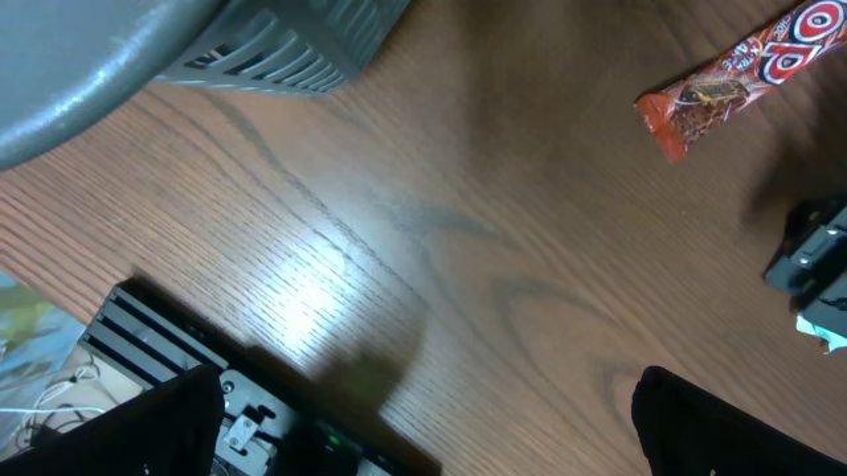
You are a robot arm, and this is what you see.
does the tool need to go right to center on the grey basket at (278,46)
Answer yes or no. No.
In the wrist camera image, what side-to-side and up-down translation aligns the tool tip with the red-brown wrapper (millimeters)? Right by 190 mm, up by 23 mm.
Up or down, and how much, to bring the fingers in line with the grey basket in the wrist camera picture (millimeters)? Up by 67 mm.
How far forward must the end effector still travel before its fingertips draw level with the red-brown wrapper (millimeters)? 245 mm.
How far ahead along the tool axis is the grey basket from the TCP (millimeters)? 84 mm.
